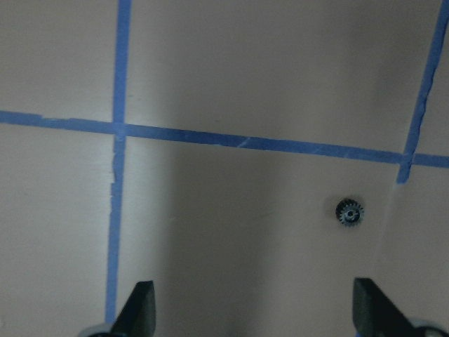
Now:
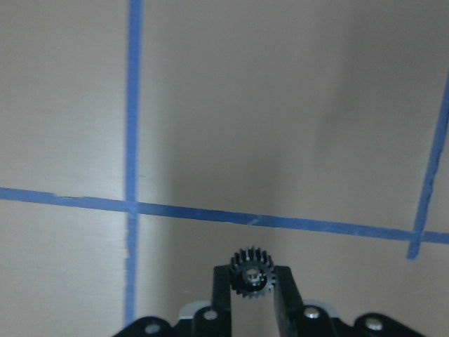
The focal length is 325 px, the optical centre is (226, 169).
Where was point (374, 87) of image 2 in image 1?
out of view
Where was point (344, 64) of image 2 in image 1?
out of view
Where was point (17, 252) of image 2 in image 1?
out of view
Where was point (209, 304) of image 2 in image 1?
on the gripper
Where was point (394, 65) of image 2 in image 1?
out of view
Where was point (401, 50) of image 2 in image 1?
out of view
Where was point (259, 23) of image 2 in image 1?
out of view
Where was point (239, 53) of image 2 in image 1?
out of view
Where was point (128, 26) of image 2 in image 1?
out of view
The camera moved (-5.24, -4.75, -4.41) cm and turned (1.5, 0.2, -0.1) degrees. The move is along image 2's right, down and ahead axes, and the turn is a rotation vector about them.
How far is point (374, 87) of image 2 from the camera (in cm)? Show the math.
In image 1: out of view, so can't triangulate
Estimated depth ~ 25.1 cm
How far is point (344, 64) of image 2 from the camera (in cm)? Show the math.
In image 1: out of view, so can't triangulate
Estimated depth ~ 24.7 cm
